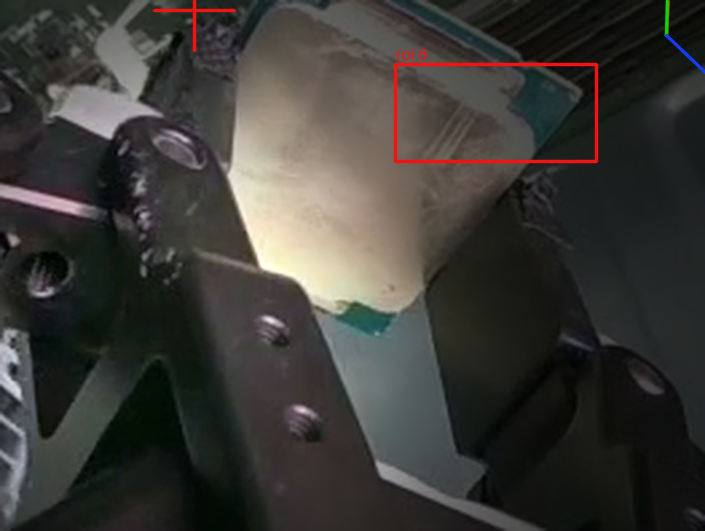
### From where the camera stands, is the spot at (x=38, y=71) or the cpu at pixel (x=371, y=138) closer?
cpu at pixel (x=371, y=138)

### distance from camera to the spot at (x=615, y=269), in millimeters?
282

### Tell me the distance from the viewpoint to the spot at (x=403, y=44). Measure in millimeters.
138

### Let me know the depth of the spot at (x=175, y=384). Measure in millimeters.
85

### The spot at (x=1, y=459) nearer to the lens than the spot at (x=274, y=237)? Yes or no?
no

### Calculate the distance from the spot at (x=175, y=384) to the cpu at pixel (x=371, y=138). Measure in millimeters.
67

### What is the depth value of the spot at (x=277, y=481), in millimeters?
73

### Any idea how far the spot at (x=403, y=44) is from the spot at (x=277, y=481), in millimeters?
79

